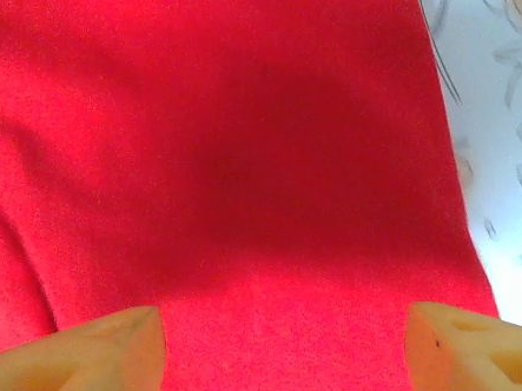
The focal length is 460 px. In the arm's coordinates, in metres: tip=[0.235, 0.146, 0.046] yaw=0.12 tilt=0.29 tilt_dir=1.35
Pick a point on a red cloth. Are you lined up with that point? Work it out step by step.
Red cloth: pixel (170, 92)
Where the gripper would land: (271, 260)
Error right in the picture ~ -0.025 m
Error up in the picture ~ 0.045 m
Picture right, in the arm's axes = (cos(yaw), sin(yaw)) = (cos(0.12), sin(0.12)) = (0.993, 0.120)
Picture up, in the arm's axes = (-sin(yaw), cos(yaw)) = (-0.120, 0.993)
Move = error right * picture right + error up * picture up = -0.025 * (0.993, 0.120) + 0.045 * (-0.120, 0.993) = (-0.030, 0.042) m
Target = tip + move = (0.235, 0.146) + (-0.030, 0.042) = (0.205, 0.188) m
Length of the move = sqrt((-0.030)**2 + 0.042**2) = 0.052 m
Lined up (within 0.02 m)? 0.052 >= 0.02, so no
